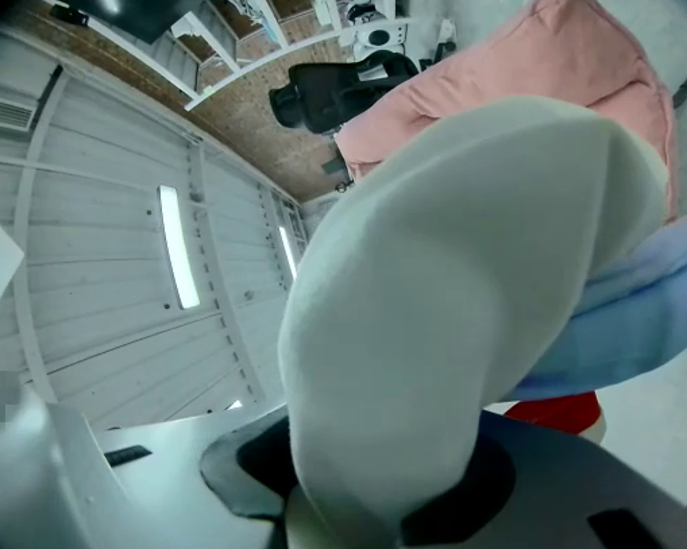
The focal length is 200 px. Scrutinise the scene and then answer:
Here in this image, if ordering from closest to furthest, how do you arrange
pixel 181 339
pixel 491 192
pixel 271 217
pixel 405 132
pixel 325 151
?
pixel 491 192 → pixel 405 132 → pixel 181 339 → pixel 325 151 → pixel 271 217

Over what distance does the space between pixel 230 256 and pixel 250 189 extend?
1.854 meters

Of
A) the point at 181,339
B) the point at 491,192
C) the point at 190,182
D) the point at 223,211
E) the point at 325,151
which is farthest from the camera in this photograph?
the point at 325,151

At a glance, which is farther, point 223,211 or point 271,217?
point 271,217

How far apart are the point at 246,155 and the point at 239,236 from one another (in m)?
1.423

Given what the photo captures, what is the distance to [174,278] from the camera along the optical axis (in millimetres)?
1519

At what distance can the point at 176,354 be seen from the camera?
160.7 cm

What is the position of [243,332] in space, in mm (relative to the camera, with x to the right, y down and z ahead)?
(-1288, 718, 2428)

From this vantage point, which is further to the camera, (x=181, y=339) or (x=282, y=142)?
(x=282, y=142)

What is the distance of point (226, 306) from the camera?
2.391 meters

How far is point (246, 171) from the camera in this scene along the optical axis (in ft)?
11.625

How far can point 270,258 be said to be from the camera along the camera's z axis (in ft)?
13.526

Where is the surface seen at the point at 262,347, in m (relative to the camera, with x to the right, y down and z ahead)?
(-1.281, 1.114, 2.972)

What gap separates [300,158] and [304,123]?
314.5 cm

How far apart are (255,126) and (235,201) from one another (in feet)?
4.351

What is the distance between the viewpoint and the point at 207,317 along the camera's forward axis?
7.078 ft

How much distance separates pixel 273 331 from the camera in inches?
134.80

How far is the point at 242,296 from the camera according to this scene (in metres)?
2.917

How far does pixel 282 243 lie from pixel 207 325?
2434 millimetres

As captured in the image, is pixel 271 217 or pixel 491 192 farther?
pixel 271 217

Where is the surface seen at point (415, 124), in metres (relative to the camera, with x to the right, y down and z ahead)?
(0.166, -0.370, 0.429)

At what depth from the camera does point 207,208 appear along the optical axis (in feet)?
7.810

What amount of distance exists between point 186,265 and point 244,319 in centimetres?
136.3
